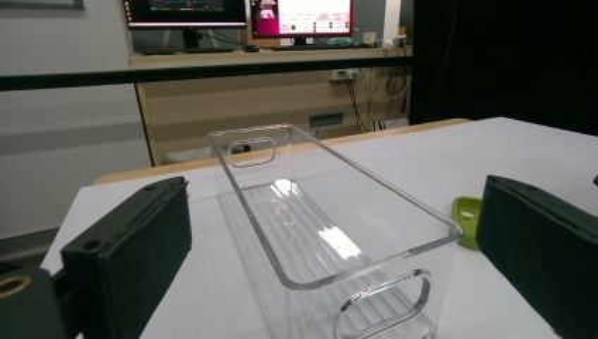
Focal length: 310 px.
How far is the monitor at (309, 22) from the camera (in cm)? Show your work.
Real size ≈ 62.6 cm
Edges: (251, 22), (351, 22)
Size in the image = 351 − 251 = 100 px
Depth = focal length × real size ÷ size in the image = 310 × 62.6 ÷ 100 = 194.1 cm
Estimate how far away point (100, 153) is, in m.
1.276
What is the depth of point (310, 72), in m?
1.577
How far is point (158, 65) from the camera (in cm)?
127.8
